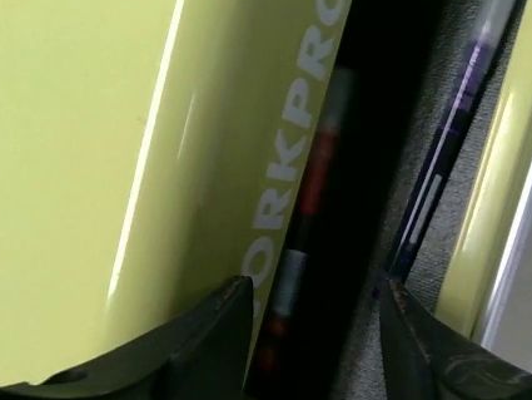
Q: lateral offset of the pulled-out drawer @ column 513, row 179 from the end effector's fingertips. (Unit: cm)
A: 5.9 to the right
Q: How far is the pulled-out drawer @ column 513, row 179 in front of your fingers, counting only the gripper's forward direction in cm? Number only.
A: 2.2
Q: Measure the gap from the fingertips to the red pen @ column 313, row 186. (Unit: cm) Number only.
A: 8.9
